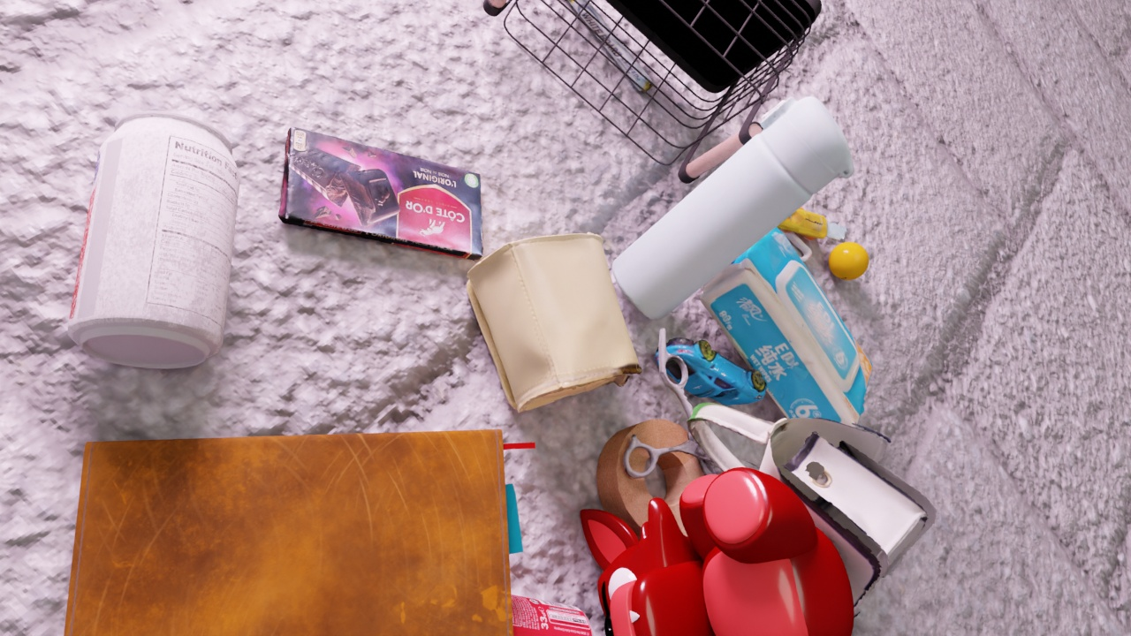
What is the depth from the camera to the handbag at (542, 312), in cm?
61.0
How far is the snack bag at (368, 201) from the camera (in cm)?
59.9
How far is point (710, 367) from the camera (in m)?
0.67
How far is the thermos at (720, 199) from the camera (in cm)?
64.6
